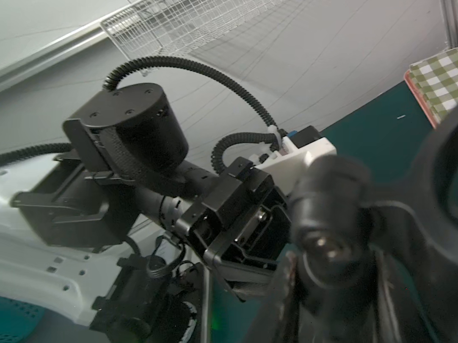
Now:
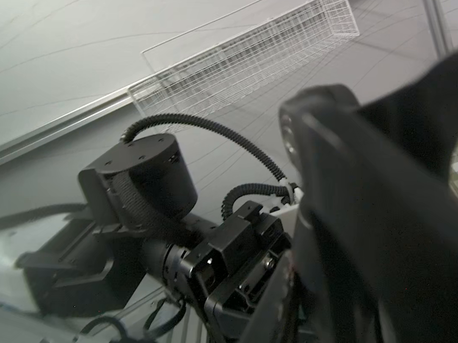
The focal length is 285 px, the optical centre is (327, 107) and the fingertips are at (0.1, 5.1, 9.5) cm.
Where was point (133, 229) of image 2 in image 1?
[126, 178]
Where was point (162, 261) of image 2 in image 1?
[157, 208]
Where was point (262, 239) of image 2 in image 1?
[254, 195]
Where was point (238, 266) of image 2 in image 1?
[232, 220]
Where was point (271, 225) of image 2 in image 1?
[262, 182]
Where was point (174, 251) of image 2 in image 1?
[168, 200]
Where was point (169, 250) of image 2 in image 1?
[163, 199]
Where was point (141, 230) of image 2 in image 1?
[133, 180]
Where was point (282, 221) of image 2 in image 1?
[273, 176]
